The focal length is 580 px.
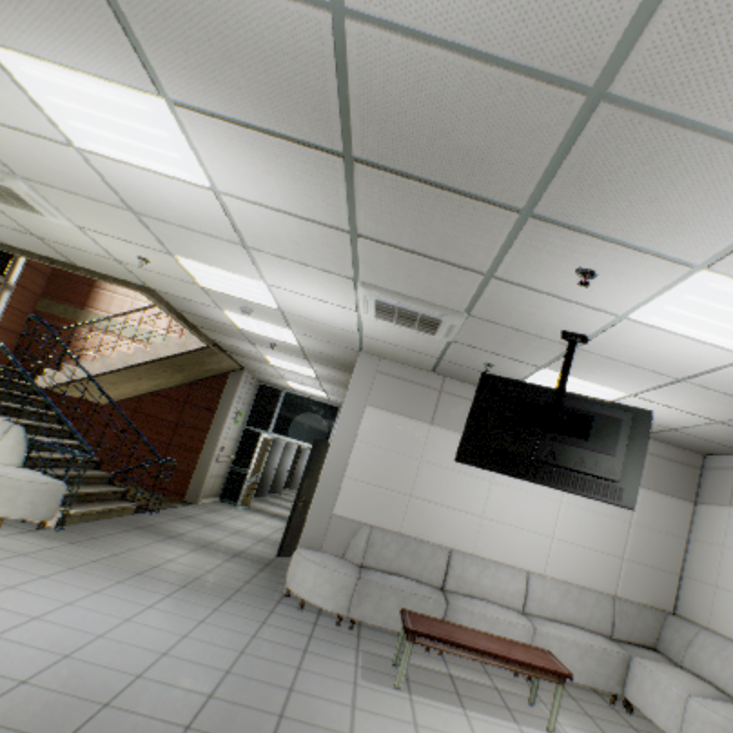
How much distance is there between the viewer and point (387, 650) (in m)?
6.20

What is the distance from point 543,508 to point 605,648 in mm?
1827

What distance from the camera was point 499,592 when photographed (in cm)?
719

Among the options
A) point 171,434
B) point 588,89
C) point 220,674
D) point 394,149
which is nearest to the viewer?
point 588,89

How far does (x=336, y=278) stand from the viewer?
5236 mm

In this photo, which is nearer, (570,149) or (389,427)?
(570,149)

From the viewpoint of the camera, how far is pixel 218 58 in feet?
8.87

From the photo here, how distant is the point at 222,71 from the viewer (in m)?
2.79

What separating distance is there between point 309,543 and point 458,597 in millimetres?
2021

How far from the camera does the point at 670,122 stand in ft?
6.92

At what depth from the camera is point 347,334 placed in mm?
7292

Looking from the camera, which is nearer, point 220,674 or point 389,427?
point 220,674

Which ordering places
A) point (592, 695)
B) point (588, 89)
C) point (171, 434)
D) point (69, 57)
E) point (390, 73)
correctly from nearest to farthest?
1. point (588, 89)
2. point (390, 73)
3. point (69, 57)
4. point (592, 695)
5. point (171, 434)

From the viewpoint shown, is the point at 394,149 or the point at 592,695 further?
the point at 592,695

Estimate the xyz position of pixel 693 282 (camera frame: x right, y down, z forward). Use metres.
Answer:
(1.89, -0.49, 3.18)

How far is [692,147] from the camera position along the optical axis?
85.9 inches

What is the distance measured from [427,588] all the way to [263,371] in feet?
25.5

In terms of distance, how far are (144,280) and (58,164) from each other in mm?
3268

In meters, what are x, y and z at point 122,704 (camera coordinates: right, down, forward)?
(-1.45, 2.05, 3.64)

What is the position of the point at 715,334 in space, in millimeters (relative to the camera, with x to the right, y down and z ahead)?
(2403, -217, 3765)

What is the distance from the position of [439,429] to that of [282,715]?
4.43 metres

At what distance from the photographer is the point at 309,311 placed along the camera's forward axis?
265 inches

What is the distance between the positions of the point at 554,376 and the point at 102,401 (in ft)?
35.6
